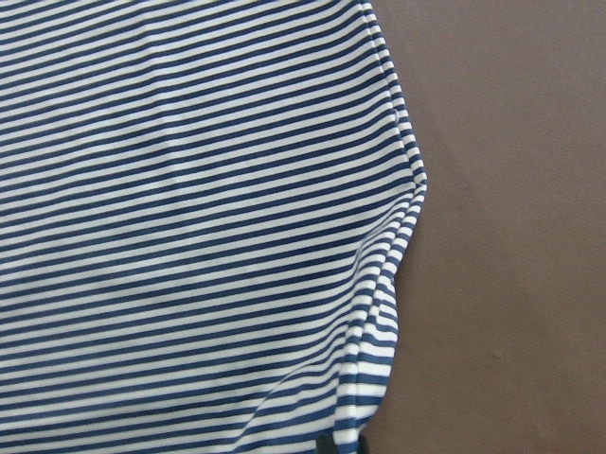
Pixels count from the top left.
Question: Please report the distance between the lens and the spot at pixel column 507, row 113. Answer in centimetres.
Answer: Around 20.8 centimetres

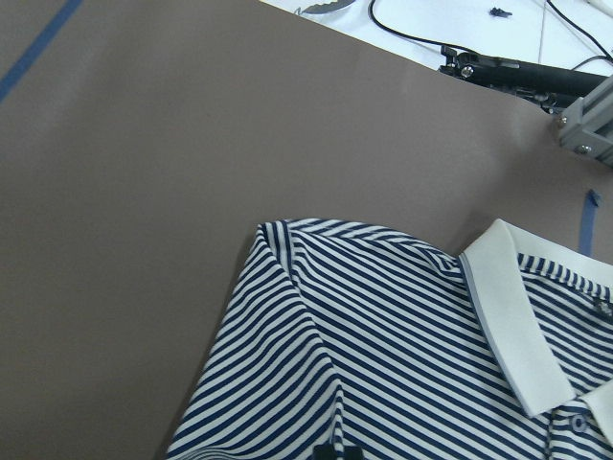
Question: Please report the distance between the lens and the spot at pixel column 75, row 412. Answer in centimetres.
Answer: Around 21.8 centimetres

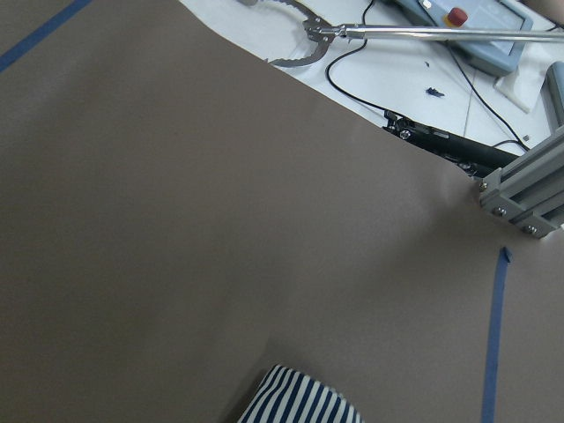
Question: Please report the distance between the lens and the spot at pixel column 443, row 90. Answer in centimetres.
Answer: Around 61.7 centimetres

